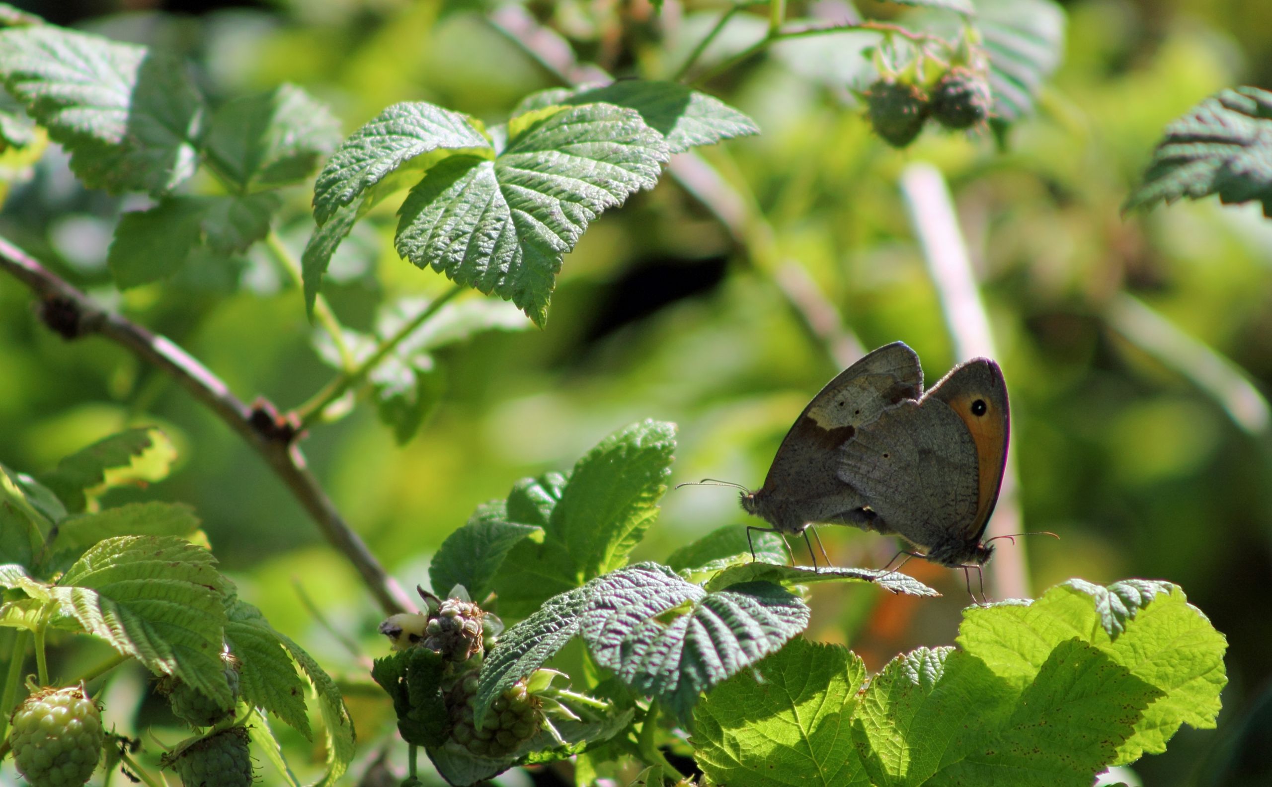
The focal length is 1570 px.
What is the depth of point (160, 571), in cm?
22.6
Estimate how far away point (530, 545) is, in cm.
25.8
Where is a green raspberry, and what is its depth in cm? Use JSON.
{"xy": [496, 722], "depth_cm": 22.7}
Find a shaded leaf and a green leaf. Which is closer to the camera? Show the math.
Shaded leaf: pixel (528, 201), depth ≈ 24.3 cm
Green leaf: pixel (650, 632), depth ≈ 21.4 cm
Comparison: 21.4 < 24.3
Closer: green leaf
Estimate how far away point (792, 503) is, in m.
0.279
